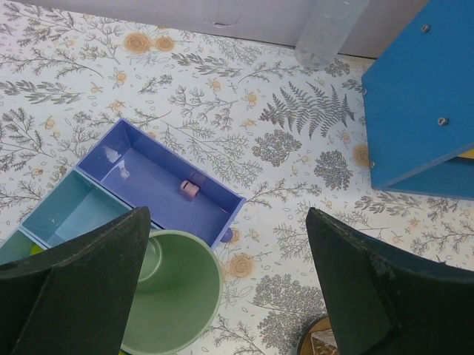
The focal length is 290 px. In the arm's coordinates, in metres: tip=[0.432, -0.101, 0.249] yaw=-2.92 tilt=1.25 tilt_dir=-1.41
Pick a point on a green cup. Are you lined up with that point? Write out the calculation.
Green cup: pixel (176, 299)
Where the gripper would land, going straight down: (197, 259)
Gap right in the image ≈ -0.022 m
Gap up in the image ≈ -0.045 m
Image right, in the arm's axes = (cos(yaw), sin(yaw)) = (cos(-2.92), sin(-2.92)) = (-0.976, -0.220)
Image up, in the arm's axes = (-sin(yaw), cos(yaw)) = (0.220, -0.976)
Move = gap right * image right + gap up * image up = -0.022 * (-0.976, -0.220) + (-0.045) * (0.220, -0.976) = (0.012, 0.049) m
Goal = tip + move = (0.432, -0.101) + (0.012, 0.049) = (0.444, -0.052) m
Distance to move = sqrt(0.012^2 + 0.049^2) = 0.050 m
Lined up (within 0.02 m)? 0.050 >= 0.02, so no
